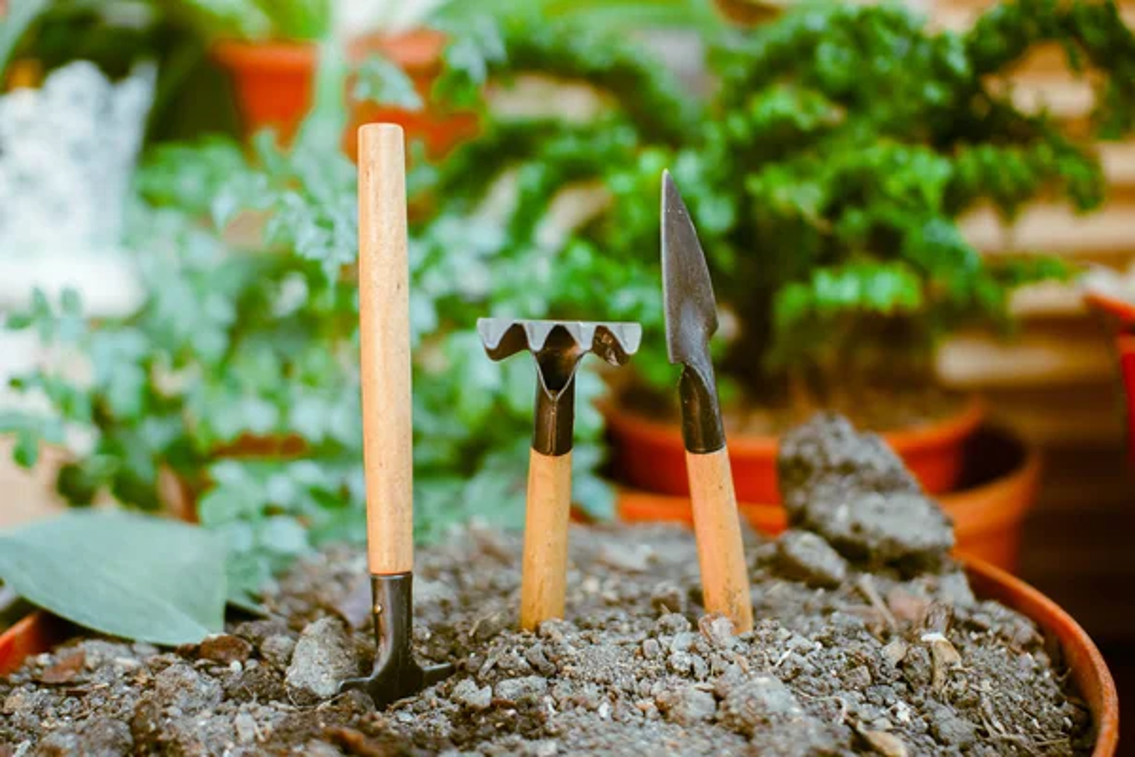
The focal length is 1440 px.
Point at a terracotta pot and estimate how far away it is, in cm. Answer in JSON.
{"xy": [967, 508], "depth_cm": 55.4}
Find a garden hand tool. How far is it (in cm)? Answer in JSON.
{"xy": [386, 419], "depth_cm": 38.4}
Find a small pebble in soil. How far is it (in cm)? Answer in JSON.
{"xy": [322, 659], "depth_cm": 40.4}
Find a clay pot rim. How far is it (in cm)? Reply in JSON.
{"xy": [770, 441], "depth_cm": 56.5}
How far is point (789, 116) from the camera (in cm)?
52.6
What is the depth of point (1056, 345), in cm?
72.9
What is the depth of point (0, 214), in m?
0.622
